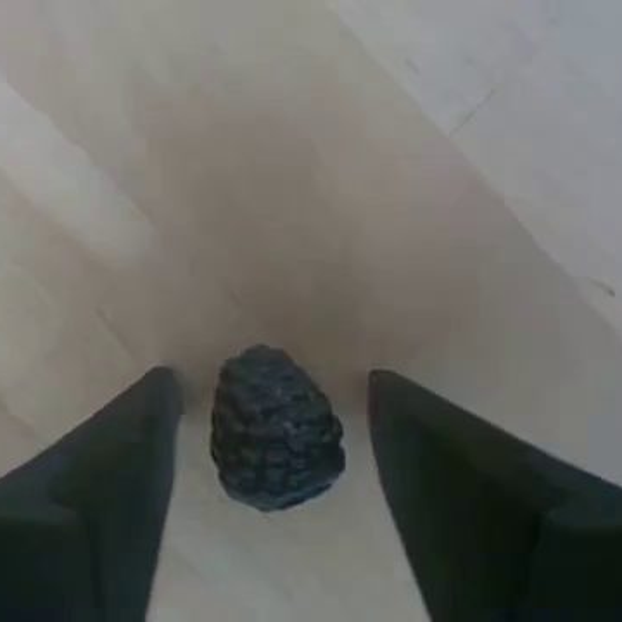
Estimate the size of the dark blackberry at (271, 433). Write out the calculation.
True size ~ 2.3 cm
Edge pixels: (233, 358), (305, 501)
Apparent size = sqrt((305 - 233)**2 + (501 - 358)**2) = 160 px
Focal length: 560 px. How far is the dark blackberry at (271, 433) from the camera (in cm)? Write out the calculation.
Distance from the camera = focal length * true size / apparent size = 560 * 2.3 / 160 = 8.1 cm
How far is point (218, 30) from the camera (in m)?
0.073
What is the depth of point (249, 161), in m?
0.076
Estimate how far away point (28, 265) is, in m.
0.081
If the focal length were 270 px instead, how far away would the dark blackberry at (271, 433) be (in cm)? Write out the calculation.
Distance from the camera = focal length * true size / apparent size = 270 * 2.3 / 160 = 3.9 cm
